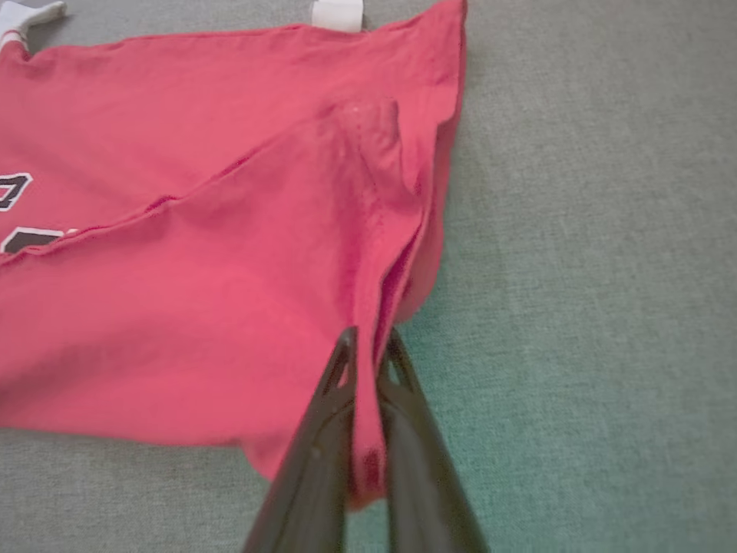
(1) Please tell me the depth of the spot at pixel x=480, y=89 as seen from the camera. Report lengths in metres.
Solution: That's 0.188 metres.
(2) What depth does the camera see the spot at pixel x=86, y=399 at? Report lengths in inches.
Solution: Its depth is about 5.9 inches.
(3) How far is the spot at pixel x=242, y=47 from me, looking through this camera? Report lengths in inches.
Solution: It's about 8.2 inches away.
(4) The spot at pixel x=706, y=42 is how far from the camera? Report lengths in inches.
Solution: Approximately 7.5 inches.
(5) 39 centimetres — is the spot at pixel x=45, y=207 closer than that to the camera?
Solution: yes
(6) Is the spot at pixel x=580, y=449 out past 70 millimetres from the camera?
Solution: yes
